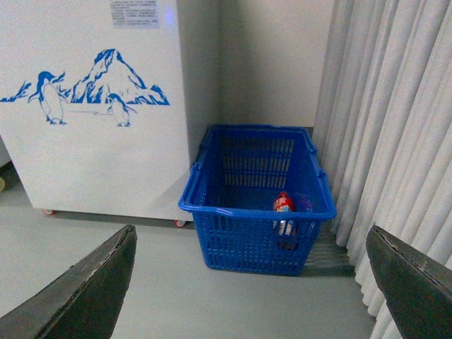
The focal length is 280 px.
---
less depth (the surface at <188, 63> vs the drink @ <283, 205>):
the surface at <188, 63>
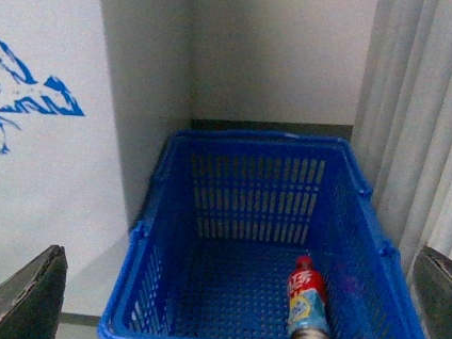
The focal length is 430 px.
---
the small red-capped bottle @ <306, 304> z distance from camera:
27.9 in
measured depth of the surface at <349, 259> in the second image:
25.3 in
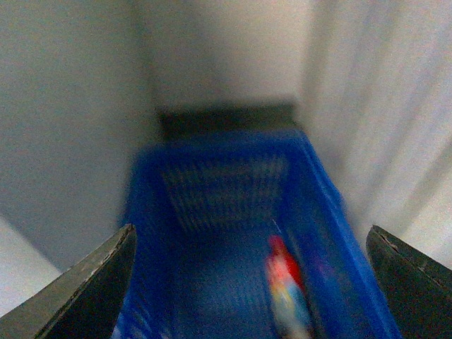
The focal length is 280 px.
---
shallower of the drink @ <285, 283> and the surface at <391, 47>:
the surface at <391, 47>
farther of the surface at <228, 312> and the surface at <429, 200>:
the surface at <228, 312>
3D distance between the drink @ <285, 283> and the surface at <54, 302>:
20.8 in
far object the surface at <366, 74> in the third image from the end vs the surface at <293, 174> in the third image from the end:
the surface at <293, 174> in the third image from the end
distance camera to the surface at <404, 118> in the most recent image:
15.0 in
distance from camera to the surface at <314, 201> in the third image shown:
16.9 in
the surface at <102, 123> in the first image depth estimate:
27.5 in
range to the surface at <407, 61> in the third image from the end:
18.9 in
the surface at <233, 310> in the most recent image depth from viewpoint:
21.1 in
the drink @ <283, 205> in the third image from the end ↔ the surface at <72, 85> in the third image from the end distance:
25.4 in
